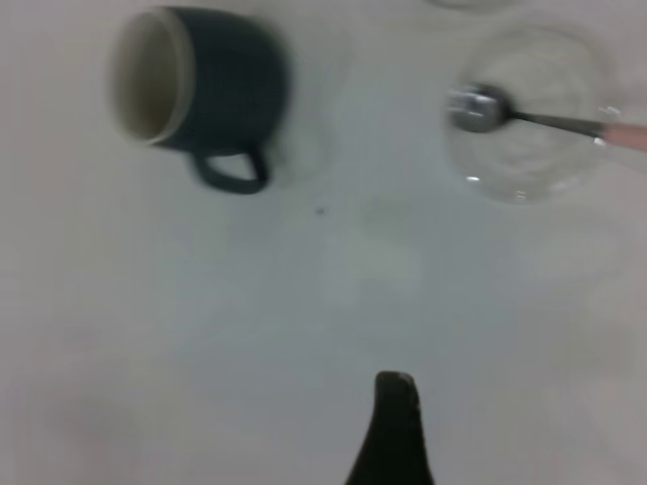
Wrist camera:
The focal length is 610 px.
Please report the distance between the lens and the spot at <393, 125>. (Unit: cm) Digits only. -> 37
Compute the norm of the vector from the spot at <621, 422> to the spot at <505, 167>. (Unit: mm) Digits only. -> 144
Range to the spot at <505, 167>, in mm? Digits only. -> 335
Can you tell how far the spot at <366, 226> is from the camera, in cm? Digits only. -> 39
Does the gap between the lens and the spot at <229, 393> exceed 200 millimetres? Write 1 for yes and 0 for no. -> 1
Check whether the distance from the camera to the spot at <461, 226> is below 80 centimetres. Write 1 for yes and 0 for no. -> 1
